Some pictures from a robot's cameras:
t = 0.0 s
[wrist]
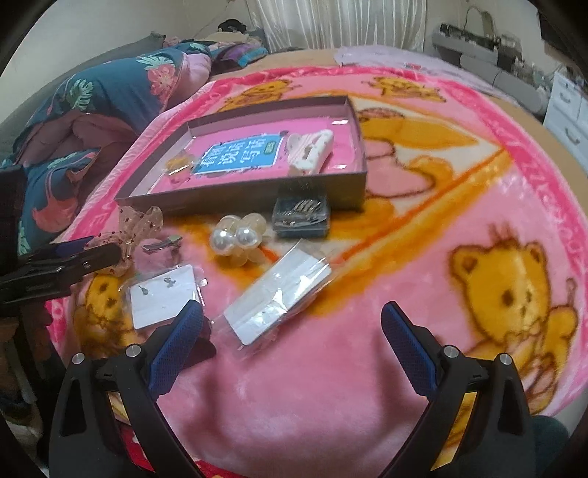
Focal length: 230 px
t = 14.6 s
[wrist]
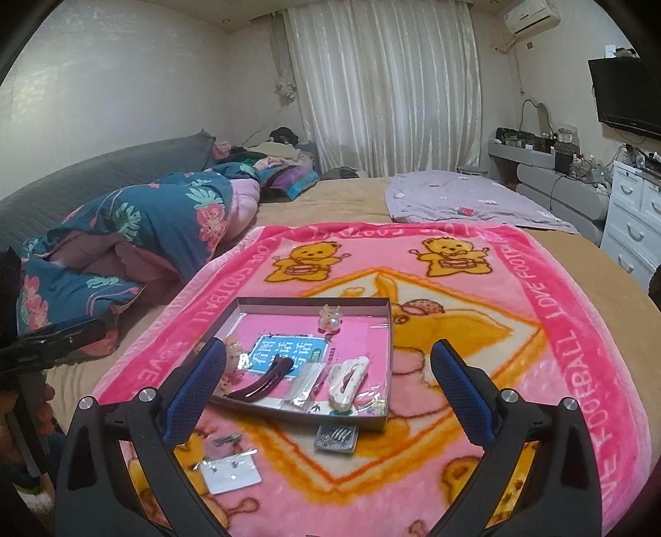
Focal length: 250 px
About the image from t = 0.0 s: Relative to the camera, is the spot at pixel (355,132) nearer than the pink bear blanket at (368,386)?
Nope
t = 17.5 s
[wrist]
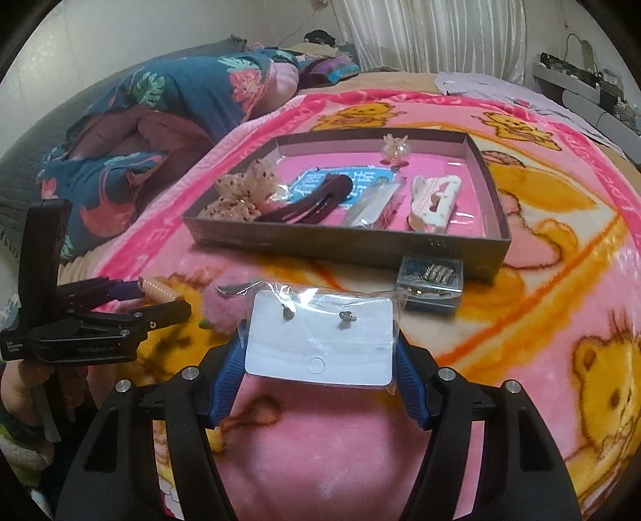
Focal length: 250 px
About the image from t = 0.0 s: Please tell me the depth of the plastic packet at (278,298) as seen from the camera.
5.2 inches
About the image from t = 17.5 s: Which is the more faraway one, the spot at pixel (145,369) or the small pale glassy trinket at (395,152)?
The small pale glassy trinket at (395,152)
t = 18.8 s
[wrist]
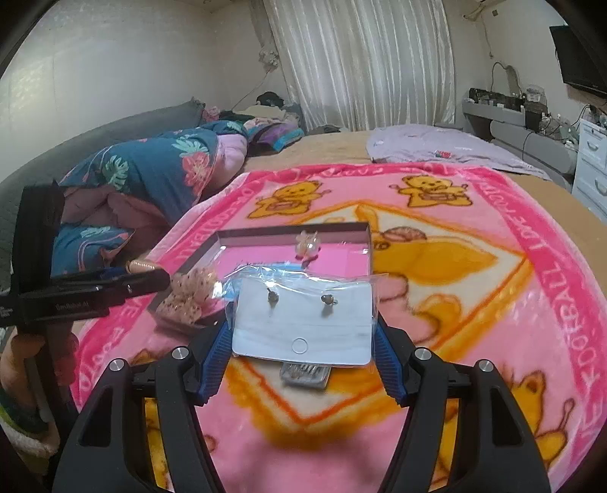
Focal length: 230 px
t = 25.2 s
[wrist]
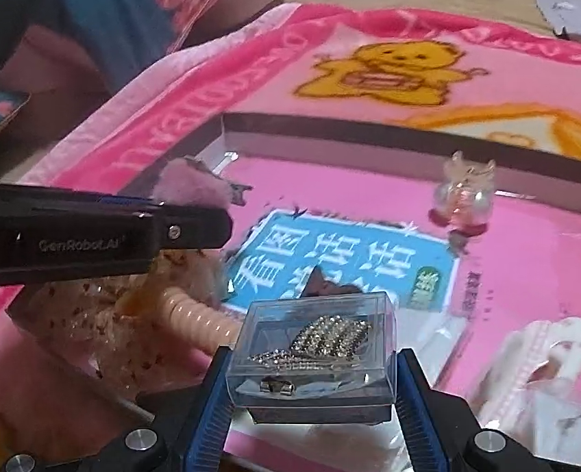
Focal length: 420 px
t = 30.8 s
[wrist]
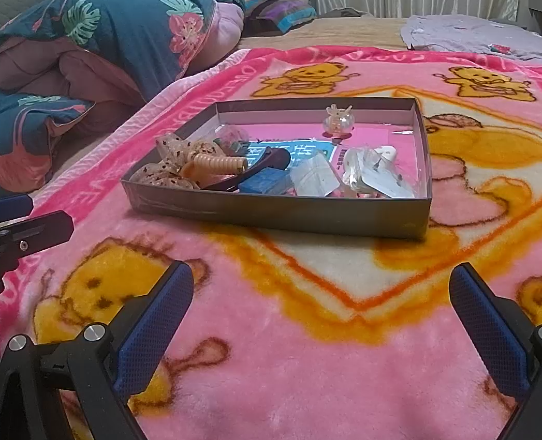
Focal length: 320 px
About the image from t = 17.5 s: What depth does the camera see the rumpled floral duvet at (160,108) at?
15.1 inches
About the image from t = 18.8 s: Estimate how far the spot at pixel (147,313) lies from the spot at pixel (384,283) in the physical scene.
15.4 inches
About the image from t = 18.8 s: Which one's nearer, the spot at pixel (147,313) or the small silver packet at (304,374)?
The small silver packet at (304,374)
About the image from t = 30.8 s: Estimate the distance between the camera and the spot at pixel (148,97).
23.1 inches
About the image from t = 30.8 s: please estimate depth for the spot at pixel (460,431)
4.7 inches
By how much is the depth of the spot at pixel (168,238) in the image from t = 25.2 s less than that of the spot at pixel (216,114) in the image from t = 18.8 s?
65.8 inches
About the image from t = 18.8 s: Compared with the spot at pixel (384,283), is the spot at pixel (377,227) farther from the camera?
Yep
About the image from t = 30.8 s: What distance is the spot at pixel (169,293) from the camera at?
3.9 inches
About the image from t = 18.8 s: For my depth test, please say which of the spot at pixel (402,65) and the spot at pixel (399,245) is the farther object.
The spot at pixel (402,65)
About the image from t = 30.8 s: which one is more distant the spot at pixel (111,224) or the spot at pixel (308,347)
The spot at pixel (111,224)
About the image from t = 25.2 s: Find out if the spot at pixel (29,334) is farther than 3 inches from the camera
Yep
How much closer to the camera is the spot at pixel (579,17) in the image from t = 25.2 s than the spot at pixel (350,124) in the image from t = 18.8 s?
69.9 inches
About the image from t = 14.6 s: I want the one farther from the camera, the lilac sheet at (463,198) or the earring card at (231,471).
The lilac sheet
